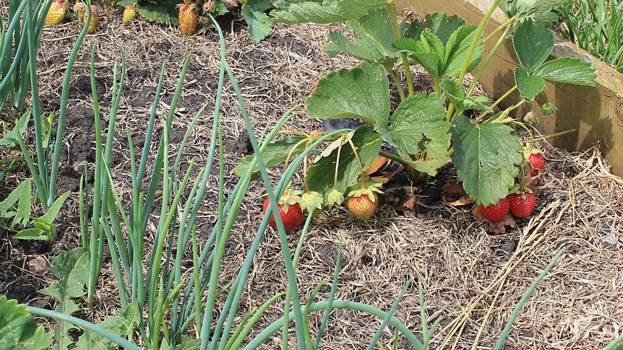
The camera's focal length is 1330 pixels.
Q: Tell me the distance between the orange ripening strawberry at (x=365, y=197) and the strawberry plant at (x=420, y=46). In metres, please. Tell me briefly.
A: About 0.127m.
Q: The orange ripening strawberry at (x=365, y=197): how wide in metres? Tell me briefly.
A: 0.024m, roughly.
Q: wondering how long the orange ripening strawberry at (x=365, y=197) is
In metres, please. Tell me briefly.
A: It measures roughly 0.037m.
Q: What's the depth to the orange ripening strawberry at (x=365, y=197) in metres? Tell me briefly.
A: Roughly 1.043m from the viewpoint.
